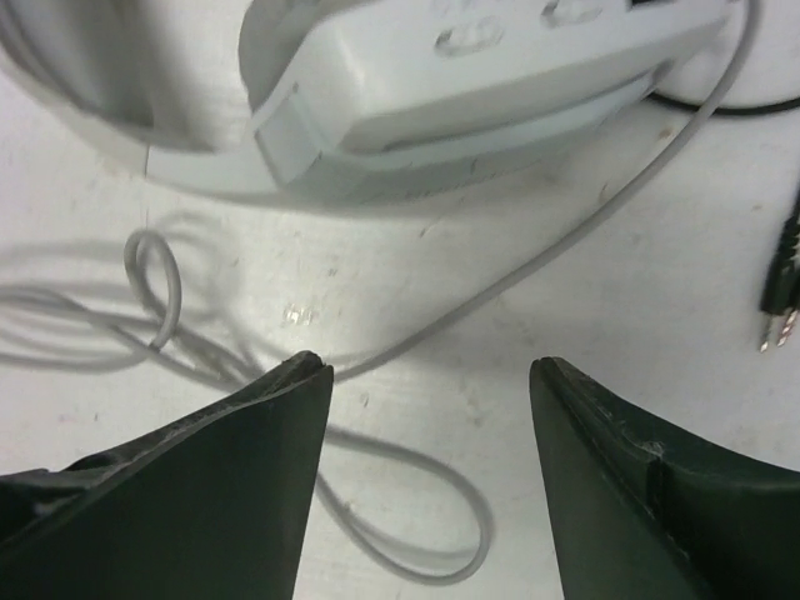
Please estimate the fingertips' distance from the white headset seen at x=418, y=94. A rough figure will do.
7cm

